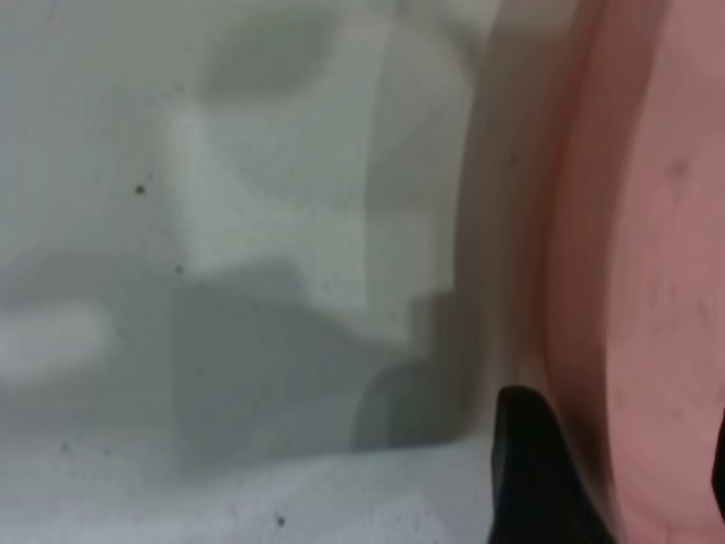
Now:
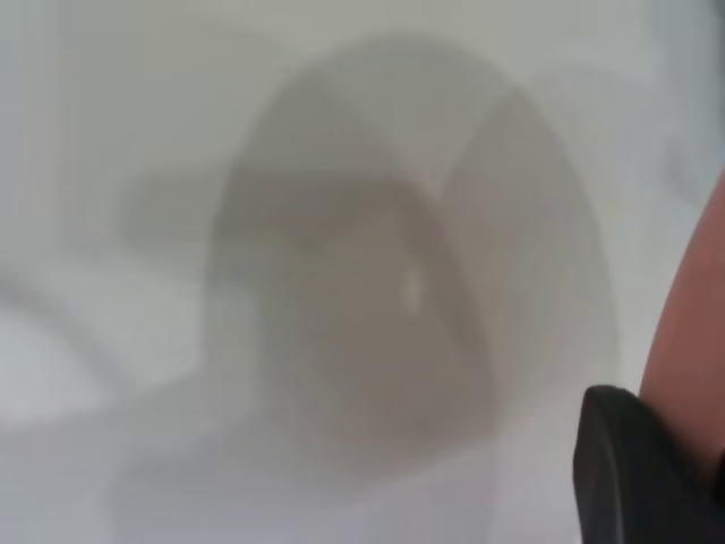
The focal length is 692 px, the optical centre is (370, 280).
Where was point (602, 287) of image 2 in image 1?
out of view
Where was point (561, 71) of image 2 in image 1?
out of view
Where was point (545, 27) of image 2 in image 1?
out of view
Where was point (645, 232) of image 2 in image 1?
out of view
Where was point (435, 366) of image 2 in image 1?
out of view
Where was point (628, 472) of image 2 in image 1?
on the gripper
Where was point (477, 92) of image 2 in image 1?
out of view
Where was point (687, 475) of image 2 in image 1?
on the gripper
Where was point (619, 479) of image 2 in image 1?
on the gripper
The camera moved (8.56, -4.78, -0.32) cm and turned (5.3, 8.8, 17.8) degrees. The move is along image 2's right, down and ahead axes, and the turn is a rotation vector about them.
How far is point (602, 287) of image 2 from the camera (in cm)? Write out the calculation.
Same point in image 1: out of view, so can't triangulate
Estimated depth ~ 29.9 cm
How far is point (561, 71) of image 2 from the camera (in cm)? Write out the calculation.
Same point in image 1: out of view, so can't triangulate
Estimated depth ~ 28.0 cm
